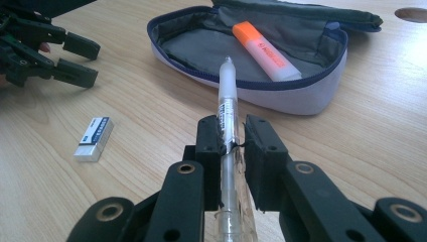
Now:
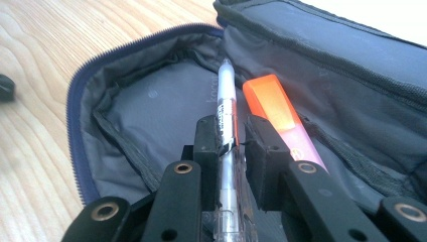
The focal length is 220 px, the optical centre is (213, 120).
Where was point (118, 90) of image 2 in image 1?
[163, 41]
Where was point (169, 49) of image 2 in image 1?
[189, 21]
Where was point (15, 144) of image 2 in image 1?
[105, 76]
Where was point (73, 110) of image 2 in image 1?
[150, 37]
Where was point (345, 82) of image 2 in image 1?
[282, 17]
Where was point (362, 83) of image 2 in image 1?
[289, 15]
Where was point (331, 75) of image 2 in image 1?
[276, 16]
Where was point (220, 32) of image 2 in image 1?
[215, 11]
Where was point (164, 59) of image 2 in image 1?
[186, 27]
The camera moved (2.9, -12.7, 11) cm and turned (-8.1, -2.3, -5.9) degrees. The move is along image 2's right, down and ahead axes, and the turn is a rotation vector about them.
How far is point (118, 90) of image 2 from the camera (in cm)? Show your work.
In image 1: (163, 41)
Lens distortion: small
Corrected for the turn = (163, 41) rotated by (8.1, 2.3, 5.9) degrees = (180, 0)
Disparity in y = 0 - 90 = -90 px
Pixels from centre = 0 - 120 = -120 px
Depth = (focal length × move down - pixels from centre × move ahead) / disparity = (220 × (-12.7) - (-120) × 11) / (-90) = (-2794 - (-1320)) / (-90) = -1474 / (-90) = 16.4 cm
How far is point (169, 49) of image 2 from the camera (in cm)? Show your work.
In image 1: (189, 21)
Lens distortion: small
Corrected for the turn = (189, 21) rotated by (8.1, 2.3, 5.9) degrees = (209, -21)
Disparity in y = -21 - 49 = -70 px
Pixels from centre = -21 - 120 = -141 px
Depth = (focal length × move down - pixels from centre × move ahead) / disparity = (220 × (-12.7) - (-141) × 11) / (-70) = (-2794 - (-1551)) / (-70) = -1243 / (-70) = 17.8 cm
